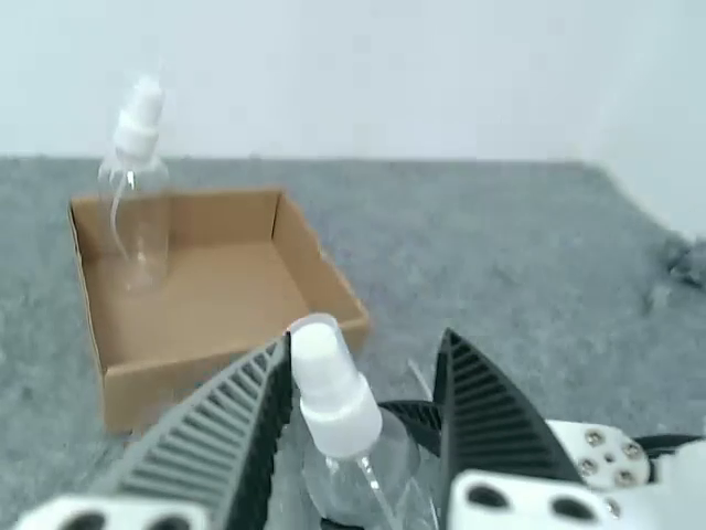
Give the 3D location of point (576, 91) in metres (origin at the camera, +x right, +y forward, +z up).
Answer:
(0.340, 0.757, 0.269)

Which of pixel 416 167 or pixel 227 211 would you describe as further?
pixel 416 167

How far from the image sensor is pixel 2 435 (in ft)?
1.03

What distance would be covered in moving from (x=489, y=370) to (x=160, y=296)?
0.38 metres

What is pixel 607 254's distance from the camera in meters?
0.64

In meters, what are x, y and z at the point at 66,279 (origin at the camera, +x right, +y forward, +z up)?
(-0.235, 0.412, -0.009)

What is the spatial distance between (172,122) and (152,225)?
21.2cm

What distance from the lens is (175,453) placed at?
0.09m

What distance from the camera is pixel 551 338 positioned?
0.50 metres

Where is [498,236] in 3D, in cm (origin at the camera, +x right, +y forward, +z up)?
(18.1, 61.5, 3.9)

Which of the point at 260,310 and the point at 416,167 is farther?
the point at 416,167

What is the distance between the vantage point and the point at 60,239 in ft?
1.46

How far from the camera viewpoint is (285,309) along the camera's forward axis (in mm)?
454

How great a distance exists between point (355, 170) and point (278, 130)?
0.365 ft

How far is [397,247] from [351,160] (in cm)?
17.0

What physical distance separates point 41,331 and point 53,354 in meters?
0.03

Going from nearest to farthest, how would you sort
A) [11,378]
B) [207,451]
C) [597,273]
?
[207,451], [11,378], [597,273]

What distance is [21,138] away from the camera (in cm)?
52.2

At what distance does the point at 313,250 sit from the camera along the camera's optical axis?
1.474 feet

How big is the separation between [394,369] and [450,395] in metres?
0.35

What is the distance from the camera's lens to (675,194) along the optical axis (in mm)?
761

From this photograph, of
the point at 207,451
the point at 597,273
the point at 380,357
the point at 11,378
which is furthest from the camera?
the point at 597,273

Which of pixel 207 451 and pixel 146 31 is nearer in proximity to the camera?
pixel 207 451
